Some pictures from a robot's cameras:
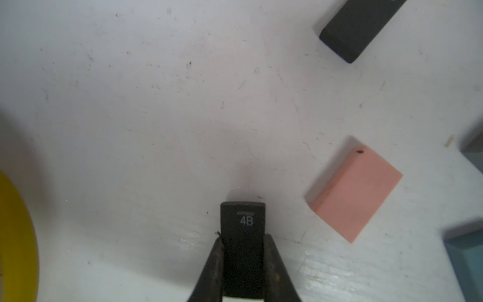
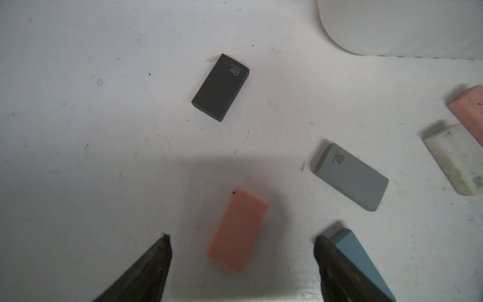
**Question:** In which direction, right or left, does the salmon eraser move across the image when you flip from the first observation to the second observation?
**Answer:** left

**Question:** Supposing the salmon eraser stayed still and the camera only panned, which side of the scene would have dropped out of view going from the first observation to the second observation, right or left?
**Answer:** left

